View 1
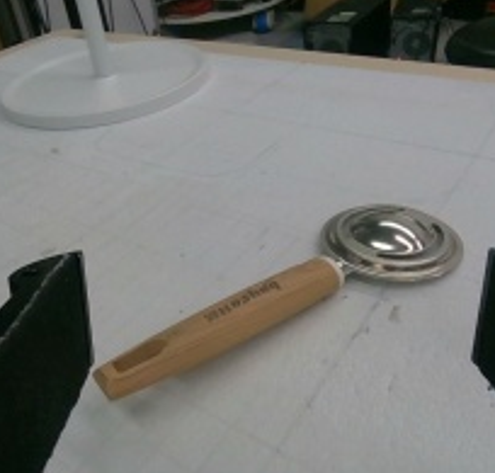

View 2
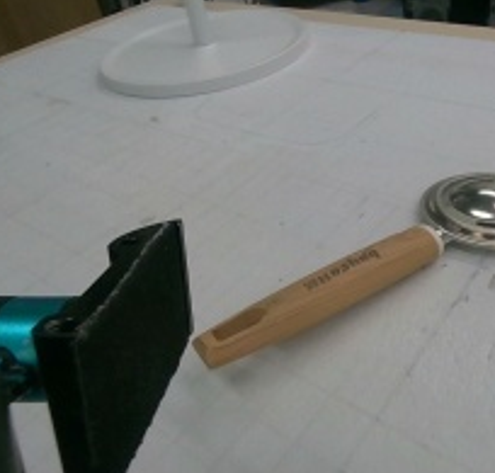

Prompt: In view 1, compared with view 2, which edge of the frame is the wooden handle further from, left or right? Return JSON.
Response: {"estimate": "right"}

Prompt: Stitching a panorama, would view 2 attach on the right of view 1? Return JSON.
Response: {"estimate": "no"}

